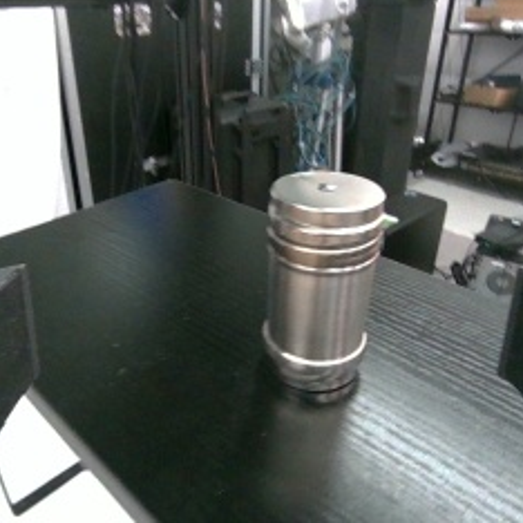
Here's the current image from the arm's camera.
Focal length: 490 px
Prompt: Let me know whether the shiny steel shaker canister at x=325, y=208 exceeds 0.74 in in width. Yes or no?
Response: Yes.

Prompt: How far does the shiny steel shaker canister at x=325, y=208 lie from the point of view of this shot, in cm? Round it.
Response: 16 cm.

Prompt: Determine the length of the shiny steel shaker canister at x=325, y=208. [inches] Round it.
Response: 3 in.

